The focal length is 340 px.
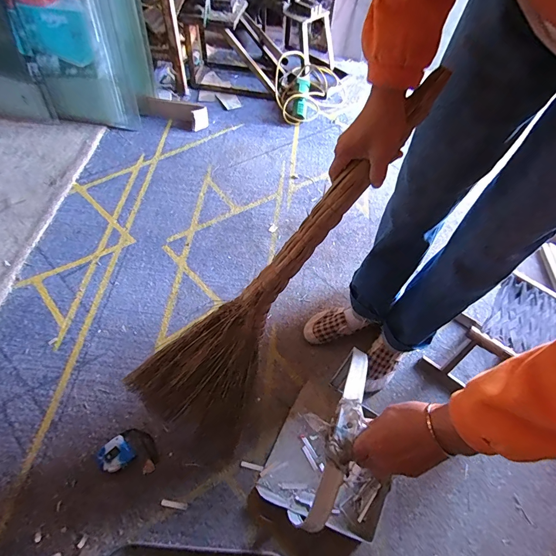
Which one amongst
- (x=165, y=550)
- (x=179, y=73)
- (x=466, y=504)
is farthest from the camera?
(x=179, y=73)

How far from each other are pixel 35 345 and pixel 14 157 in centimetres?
78.3

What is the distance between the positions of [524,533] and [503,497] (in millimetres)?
72

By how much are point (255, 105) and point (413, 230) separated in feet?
3.694

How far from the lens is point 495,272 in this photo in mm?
600

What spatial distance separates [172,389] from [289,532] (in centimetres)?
41.5

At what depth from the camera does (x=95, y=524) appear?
73.2 cm

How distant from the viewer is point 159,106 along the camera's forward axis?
144.0 cm

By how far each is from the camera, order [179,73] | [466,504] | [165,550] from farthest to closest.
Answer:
1. [179,73]
2. [466,504]
3. [165,550]

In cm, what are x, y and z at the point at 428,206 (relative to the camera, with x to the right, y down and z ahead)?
(27.0, -12.8, 60.8)

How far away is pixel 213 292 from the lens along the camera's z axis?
1.060 m

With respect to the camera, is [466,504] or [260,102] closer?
[466,504]

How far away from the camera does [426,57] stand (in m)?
0.388

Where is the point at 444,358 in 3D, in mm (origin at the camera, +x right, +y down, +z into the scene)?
(473, 228, 965)

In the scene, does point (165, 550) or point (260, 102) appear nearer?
point (165, 550)

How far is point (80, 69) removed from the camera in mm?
2186

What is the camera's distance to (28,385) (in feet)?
2.866

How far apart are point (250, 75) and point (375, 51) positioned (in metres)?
1.410

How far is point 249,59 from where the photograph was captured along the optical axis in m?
1.512

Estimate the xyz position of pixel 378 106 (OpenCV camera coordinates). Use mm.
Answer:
(125, -213, 424)

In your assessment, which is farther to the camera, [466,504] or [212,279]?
[212,279]

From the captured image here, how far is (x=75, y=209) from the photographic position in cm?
117.8

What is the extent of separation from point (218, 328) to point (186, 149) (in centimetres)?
97.7
